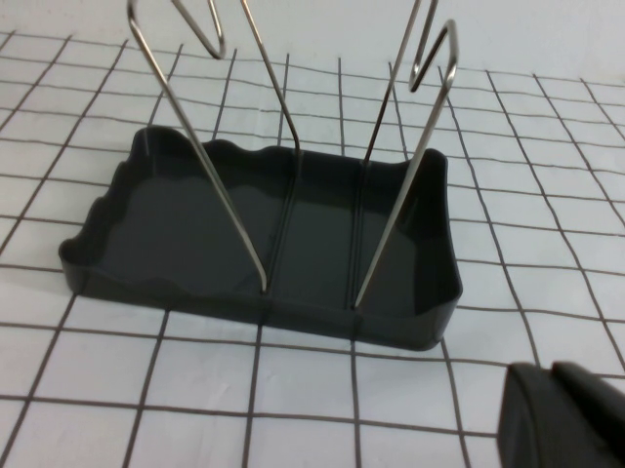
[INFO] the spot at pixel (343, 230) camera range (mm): 388
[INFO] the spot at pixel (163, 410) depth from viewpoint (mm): 274
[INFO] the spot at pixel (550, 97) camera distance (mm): 575
